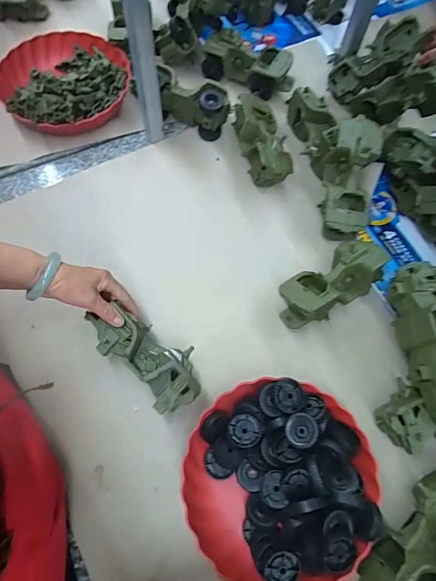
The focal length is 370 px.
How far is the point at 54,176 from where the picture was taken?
0.690 meters

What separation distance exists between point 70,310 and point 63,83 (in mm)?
439

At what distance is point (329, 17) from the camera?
0.851m

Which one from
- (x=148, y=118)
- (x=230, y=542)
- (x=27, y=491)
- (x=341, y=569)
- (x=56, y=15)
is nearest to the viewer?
(x=27, y=491)

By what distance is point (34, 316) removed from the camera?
0.568 m

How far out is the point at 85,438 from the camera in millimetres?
522

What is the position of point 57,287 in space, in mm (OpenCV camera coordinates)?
(-194, -3, 448)

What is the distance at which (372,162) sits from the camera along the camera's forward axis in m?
0.626

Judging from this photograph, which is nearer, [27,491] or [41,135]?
[27,491]

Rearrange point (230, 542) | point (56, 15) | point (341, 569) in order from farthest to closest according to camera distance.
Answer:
point (56, 15)
point (230, 542)
point (341, 569)

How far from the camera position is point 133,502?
48.8 cm

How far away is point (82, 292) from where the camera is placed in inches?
17.95

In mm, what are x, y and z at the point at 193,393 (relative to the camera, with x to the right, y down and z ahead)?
(-32, 136, 486)

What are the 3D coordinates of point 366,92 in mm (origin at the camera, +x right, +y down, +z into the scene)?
(285, -379, 706)

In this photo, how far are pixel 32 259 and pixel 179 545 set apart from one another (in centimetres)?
39.7

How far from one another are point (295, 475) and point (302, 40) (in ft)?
2.944

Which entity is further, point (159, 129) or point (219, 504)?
point (159, 129)

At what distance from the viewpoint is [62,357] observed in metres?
0.564

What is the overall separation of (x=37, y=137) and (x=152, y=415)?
22.77 inches

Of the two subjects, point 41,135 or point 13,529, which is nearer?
point 13,529

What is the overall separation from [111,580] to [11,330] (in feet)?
1.194

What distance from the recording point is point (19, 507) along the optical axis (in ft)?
0.985

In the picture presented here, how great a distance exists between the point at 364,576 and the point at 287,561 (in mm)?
89
